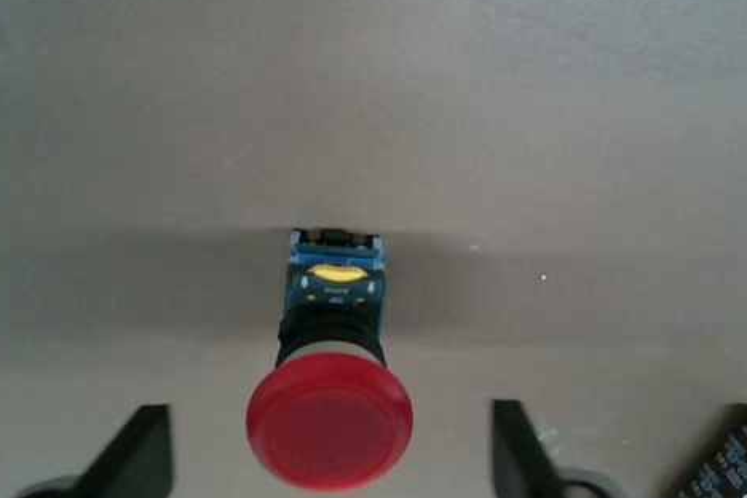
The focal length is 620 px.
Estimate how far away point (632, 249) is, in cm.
21.3
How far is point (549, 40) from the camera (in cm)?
18.6
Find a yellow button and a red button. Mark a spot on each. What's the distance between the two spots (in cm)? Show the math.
Yellow button: pixel (337, 273), depth ~ 16.9 cm
Red button: pixel (329, 417), depth ~ 13.7 cm
Difference in the image plane ~ 2.7 cm
Depth difference = 16.9 - 13.7 = 3.2 cm
Straight-line distance = sqrt(difference in the image plane**2 + depth difference**2) = sqrt(2.7**2 + 3.2**2) = 4.2 cm
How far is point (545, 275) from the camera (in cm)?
21.5
